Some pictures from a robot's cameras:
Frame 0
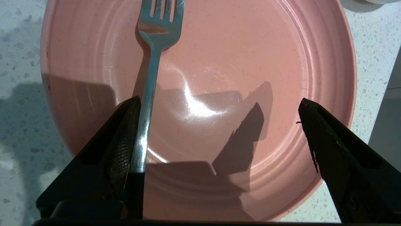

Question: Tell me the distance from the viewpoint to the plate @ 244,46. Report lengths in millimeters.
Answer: 145 millimetres.

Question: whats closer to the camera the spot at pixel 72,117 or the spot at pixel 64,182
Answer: The spot at pixel 64,182.

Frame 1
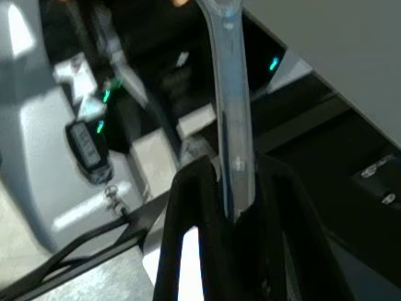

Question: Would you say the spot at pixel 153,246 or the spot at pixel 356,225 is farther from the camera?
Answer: The spot at pixel 153,246.

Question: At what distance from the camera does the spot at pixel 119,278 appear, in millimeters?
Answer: 427 millimetres.

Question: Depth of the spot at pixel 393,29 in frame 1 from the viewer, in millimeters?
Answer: 230 millimetres.

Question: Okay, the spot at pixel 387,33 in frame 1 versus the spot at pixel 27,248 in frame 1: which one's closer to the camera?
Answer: The spot at pixel 387,33 in frame 1.

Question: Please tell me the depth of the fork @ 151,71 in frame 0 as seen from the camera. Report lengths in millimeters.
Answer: 117 millimetres.

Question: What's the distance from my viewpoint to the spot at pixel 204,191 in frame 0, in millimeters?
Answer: 132 millimetres.

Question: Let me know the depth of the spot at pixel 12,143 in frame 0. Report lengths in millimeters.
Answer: 109 millimetres.

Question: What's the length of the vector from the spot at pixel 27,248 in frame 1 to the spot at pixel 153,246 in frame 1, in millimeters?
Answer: 876 millimetres.

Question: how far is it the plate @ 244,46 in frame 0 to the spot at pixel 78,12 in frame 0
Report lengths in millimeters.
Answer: 102 millimetres.

